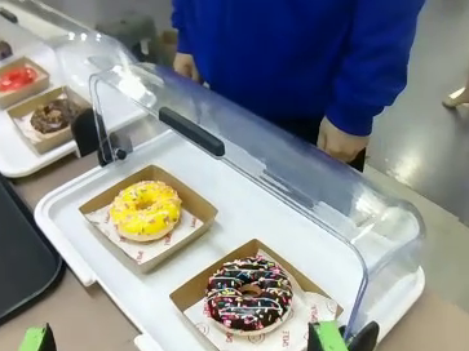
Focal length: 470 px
(1) Rotating the image by a full turn, which half holds the yellow donut, left or right?
Solution: left
(2) Trimming one side off the image so that the yellow donut stays in, which side goes, the right or left?
Solution: right
